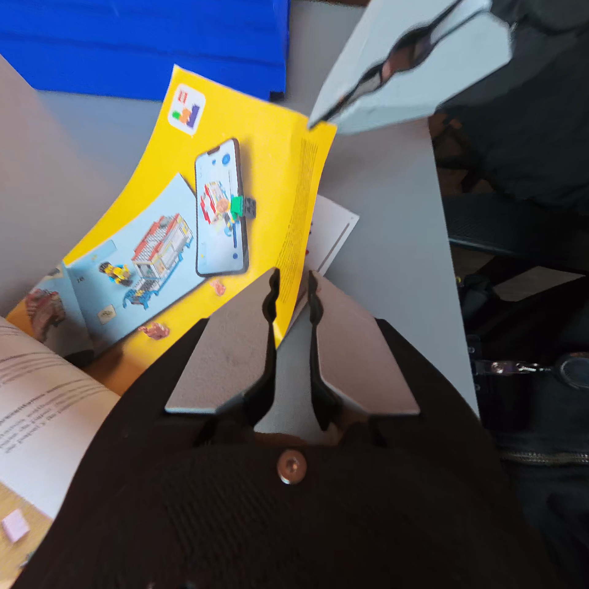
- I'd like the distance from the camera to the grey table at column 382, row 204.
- around 267 mm
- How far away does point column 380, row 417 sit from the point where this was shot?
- around 63 mm
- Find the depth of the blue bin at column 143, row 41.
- around 231 mm
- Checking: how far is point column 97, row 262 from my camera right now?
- around 213 mm
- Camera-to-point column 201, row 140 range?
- around 208 mm
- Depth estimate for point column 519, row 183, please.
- around 276 mm
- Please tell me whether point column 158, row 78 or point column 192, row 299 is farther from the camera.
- point column 158, row 78
